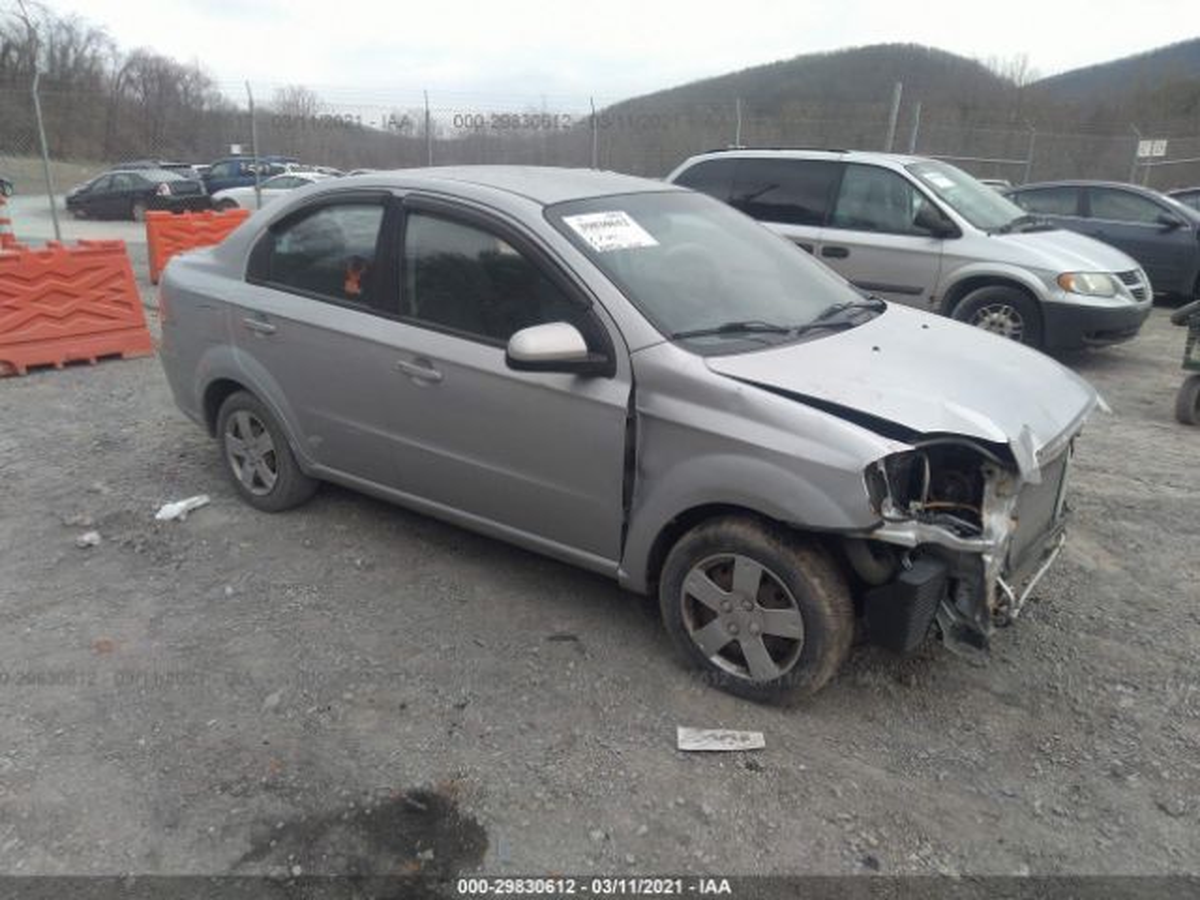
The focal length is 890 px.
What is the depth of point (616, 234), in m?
3.541
